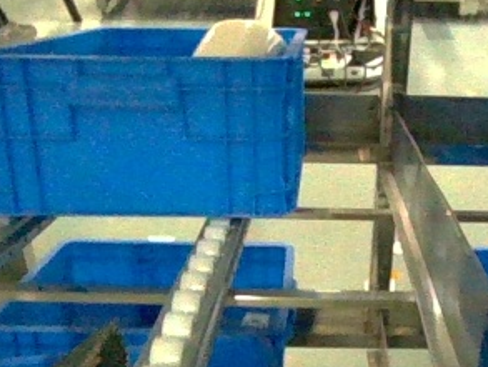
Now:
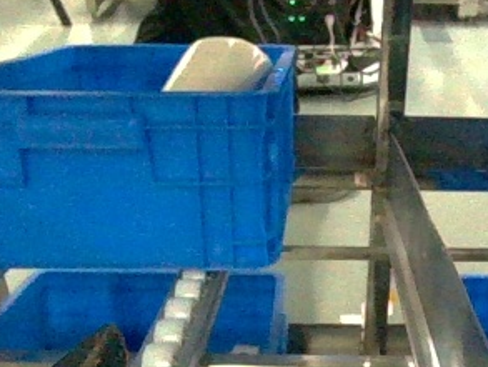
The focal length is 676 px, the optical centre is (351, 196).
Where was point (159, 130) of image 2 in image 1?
[191, 91]
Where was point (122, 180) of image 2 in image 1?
[158, 136]
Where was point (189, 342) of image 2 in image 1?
[218, 274]
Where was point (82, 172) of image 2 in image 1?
[124, 129]
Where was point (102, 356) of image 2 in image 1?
on the gripper
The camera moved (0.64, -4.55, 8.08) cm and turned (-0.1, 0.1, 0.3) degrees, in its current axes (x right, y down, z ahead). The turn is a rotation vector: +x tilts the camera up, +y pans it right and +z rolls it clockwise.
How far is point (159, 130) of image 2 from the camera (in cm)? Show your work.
Same point in image 1: (191, 91)
Lens distortion: small
Corrected for the turn = (191, 91) rotated by (0.1, -0.1, -0.3) degrees = (189, 91)
Disparity in y = 91 - 130 = -39 px
Pixels from centre = 91 - 196 = -105 px
Depth = (focal length * move down - pixels from centre * move ahead) / disparity = (676 * (-4.55) - (-105) * 8.08) / (-39) = (-3075.8 - (-848.4)) / (-39) = -2227.4 / (-39) = 57.1 cm
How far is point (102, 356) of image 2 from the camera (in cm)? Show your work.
Same point in image 1: it moves with the camera, so can't triangulate
Depth by eye: about 8.9 cm
